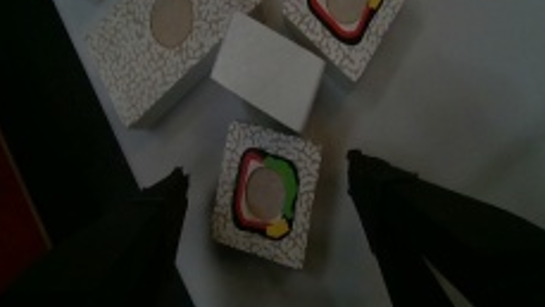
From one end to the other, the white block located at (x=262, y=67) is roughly 37 millimeters.
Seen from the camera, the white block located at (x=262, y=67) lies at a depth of 138 millimeters.
